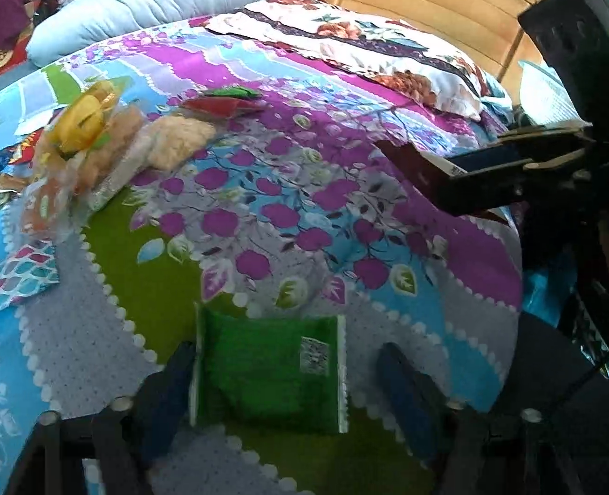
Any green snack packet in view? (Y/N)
Y.
